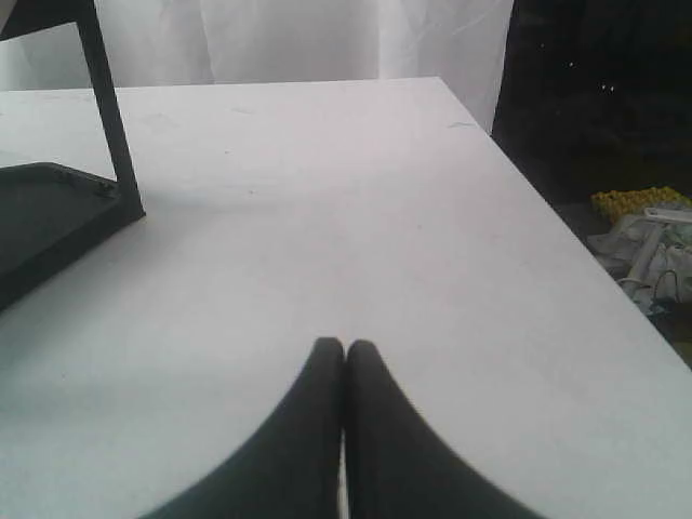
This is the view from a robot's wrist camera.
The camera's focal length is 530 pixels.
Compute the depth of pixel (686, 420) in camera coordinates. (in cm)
Approximately 28.1 cm.
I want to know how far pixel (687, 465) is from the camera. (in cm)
Approximately 26.0 cm.
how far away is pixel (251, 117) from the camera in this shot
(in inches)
Approximately 24.5 in.
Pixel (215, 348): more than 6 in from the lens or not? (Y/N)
Y.
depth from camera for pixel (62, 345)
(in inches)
Approximately 12.9 in.
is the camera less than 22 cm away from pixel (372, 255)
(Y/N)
N.
